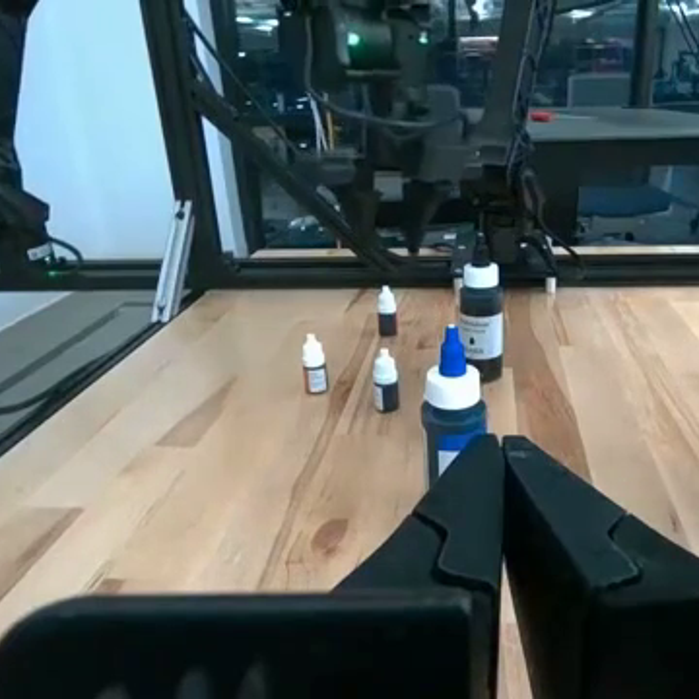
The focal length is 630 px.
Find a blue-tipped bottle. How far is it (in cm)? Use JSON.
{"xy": [455, 408], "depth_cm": 31.4}
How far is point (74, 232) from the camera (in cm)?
327.0
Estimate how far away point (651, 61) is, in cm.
167.0
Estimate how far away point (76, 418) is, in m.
0.484
